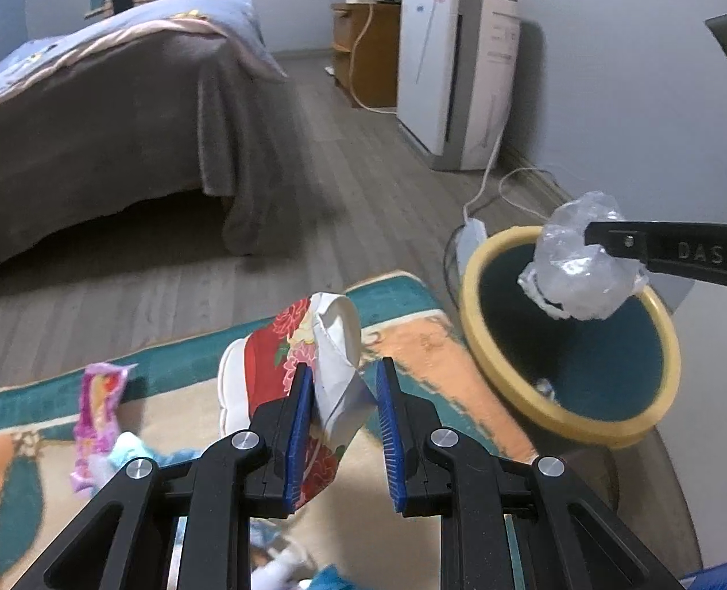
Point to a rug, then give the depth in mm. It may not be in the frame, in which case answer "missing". column 416, row 354, 285 millimeters
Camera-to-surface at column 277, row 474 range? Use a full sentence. The distance from the camera to the surface at column 277, row 474 is 68 millimeters.
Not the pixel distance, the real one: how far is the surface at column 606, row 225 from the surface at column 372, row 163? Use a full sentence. Measured point to point, the surface at column 606, row 225 and the surface at column 372, row 163 are 954 millimeters apart.
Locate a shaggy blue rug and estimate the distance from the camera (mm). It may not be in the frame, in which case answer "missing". missing
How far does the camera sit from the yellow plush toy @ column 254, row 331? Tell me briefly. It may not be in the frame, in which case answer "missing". missing
